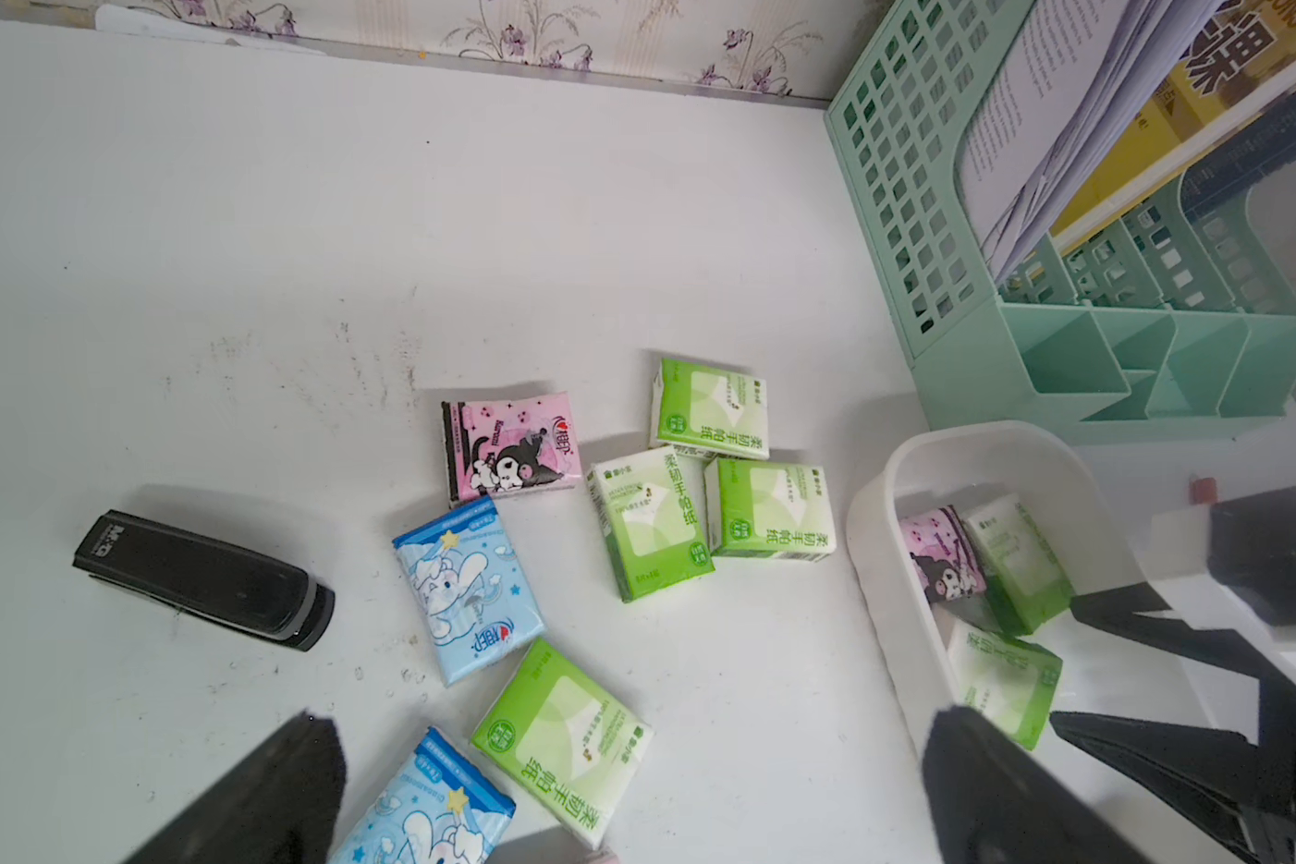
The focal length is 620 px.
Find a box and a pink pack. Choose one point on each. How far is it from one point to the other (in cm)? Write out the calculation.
Box: at (769, 508), depth ≈ 37.2 cm
Pink pack: at (510, 439), depth ≈ 35.1 cm
Offset across the image ≈ 15.6 cm
Depth offset = 37.2 − 35.1 = 2.1 cm
Distance = √(offset across the image² + depth offset²) = √(15.6² + 2.1²) = 15.7 cm
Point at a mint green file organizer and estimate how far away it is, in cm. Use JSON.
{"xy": [1151, 335], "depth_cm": 46.3}
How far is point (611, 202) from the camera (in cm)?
48.3
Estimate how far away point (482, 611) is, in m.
0.31
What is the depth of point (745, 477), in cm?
37.8
